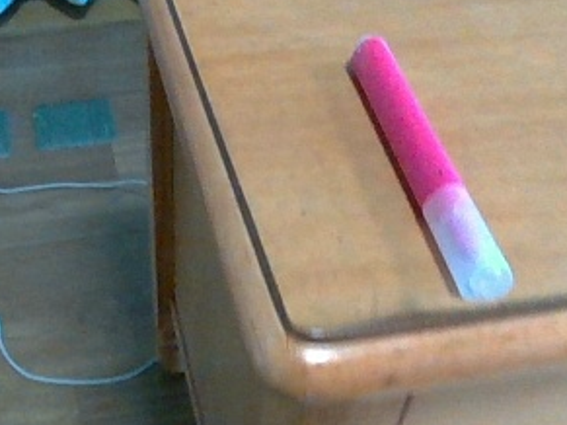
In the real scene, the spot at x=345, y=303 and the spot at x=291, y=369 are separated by 2.7 centimeters, point to point.
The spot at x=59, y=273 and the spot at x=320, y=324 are 78.6 centimeters apart.
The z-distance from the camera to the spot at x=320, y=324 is 23.0 centimeters.
